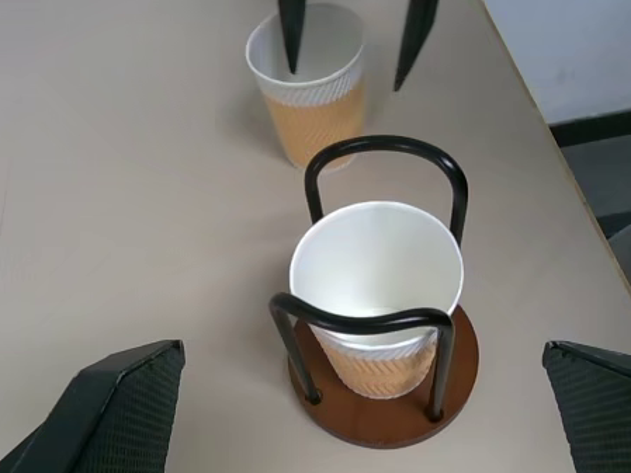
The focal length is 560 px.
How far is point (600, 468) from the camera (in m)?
0.085
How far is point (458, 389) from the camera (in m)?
0.295
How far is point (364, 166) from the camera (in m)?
0.377
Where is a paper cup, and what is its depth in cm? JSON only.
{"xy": [315, 103], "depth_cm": 31.4}
